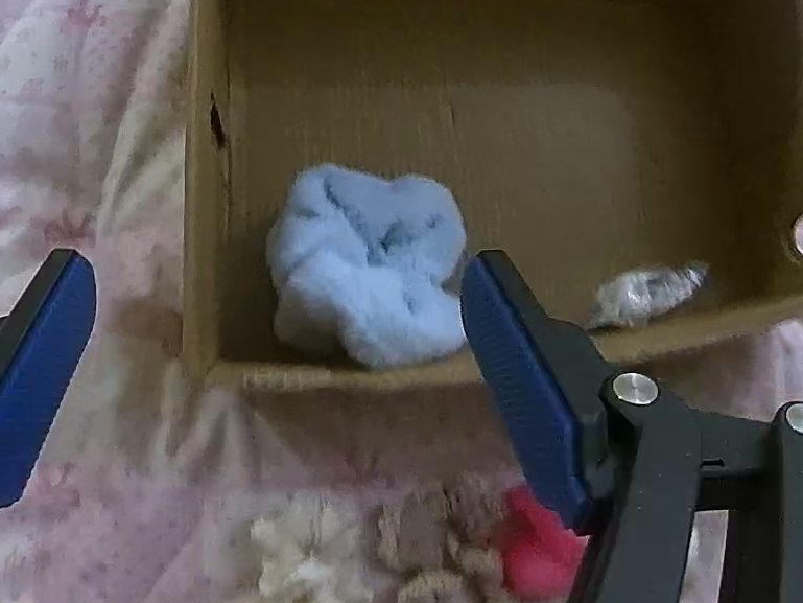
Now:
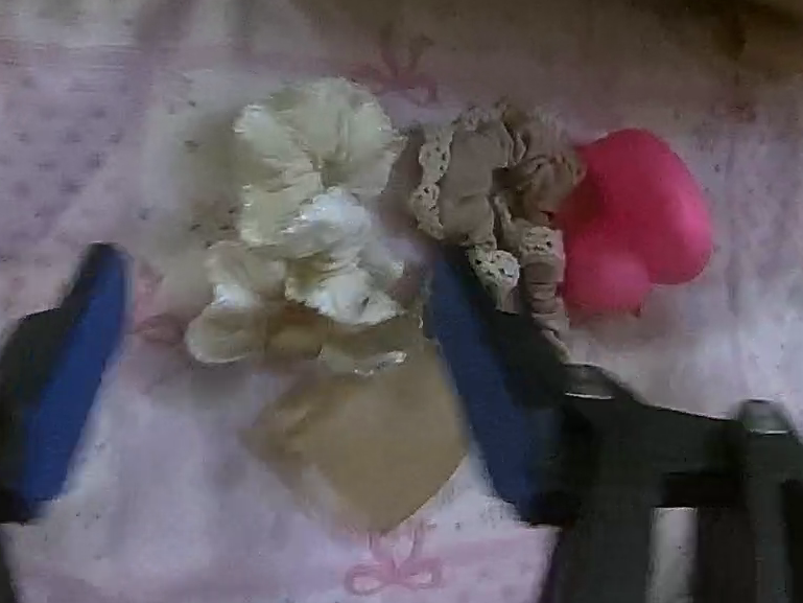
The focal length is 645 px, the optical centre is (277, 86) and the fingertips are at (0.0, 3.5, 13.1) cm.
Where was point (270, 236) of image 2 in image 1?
[275, 588]
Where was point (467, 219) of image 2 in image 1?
[418, 558]
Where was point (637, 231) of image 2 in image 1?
[553, 543]
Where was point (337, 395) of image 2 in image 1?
out of view
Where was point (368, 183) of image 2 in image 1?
[336, 550]
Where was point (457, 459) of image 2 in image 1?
out of view
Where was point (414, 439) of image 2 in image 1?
out of view
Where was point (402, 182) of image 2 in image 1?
[371, 541]
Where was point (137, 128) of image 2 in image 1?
[197, 532]
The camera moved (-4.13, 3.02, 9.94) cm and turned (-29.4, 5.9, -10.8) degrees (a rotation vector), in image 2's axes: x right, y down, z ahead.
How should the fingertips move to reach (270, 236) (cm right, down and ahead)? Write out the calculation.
Match in image 1: (275, 588)
Lens distortion: too large to triangulate
Depth by eye ≈ 12.2 cm
Right of the camera = (x - centre x) · depth / focal length = (270 - 277) · 12.2 / 645 = -0.1 cm
Down from the camera = (y - centre y) · depth / focal length = (236 - 86) · 12.2 / 645 = 2.8 cm
Offset = (right, down, depth) - fingertips = (-0.1, 2.8, 12.2) - (0.0, 3.5, 13.1) = (-0.1, -0.7, -0.9) cm
Between the fingers? yes
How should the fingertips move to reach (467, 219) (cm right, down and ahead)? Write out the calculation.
Match in image 1: (418, 558)
Lens distortion: significant, but it mostly cancels in the depth
Corrected for the turn = (418, 558) rotated by (29.4, -5.9, 10.8) degrees = (284, 170)
Shift in x = 284 - 467 = -183 px
Pixels from centre = 284 - 277 = 7 px
Depth = (focal length · move right - pixels from centre · move ahead) / shift = (645 · (-4.13) - 7 · 9.94) / (-183) = (-2663.85 - 69.58) / (-183) = -2733.43 / (-183) = 14.9 cm
Right of the camera ≈ 4.6 cm
Down from the camera ≈ 3.2 cm
Offset = (right, down, depth) - fingertips = (4.6, 3.2, 14.9) - (0.0, 3.5, 13.1) = (4.6, -0.3, 1.8) cm
Between the fingers? no
